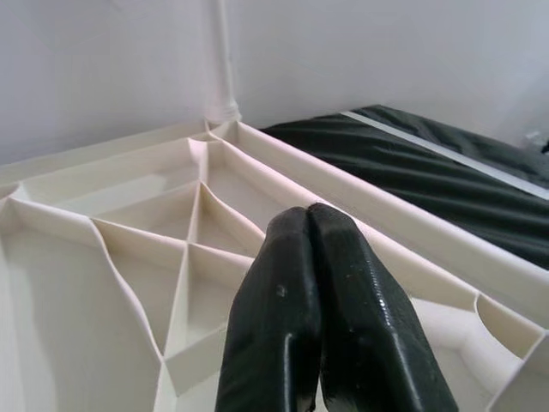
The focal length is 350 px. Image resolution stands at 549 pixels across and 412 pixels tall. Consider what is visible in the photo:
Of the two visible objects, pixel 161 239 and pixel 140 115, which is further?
pixel 140 115

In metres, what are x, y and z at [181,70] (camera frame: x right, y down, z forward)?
(-0.121, -0.182, 0.439)

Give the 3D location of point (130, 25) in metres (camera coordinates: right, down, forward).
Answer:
(-0.168, -0.218, 0.392)

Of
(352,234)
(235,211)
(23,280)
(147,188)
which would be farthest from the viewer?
(147,188)

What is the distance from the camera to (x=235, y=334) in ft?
0.200

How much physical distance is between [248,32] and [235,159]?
203mm

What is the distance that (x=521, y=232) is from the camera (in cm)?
32.1

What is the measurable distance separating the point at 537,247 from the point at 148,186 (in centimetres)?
37.5

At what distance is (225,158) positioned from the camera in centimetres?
40.6

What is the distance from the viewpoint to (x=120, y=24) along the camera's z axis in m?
0.387

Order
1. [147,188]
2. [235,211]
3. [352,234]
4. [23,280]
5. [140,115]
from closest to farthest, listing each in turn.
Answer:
[352,234] < [23,280] < [235,211] < [147,188] < [140,115]

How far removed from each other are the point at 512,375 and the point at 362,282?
17.7 cm

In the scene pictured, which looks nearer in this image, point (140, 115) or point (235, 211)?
point (235, 211)

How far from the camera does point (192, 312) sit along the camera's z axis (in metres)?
0.213

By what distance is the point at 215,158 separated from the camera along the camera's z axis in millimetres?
407

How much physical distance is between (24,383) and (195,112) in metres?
0.372

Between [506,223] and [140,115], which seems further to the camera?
[140,115]

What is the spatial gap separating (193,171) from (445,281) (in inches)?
10.91

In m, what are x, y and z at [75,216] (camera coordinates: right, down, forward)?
(-0.165, 0.005, 0.282)

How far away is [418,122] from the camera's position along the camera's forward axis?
0.551 meters

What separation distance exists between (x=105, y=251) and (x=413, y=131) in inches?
17.96

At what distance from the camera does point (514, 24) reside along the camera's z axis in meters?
0.753

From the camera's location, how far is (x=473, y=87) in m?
0.776
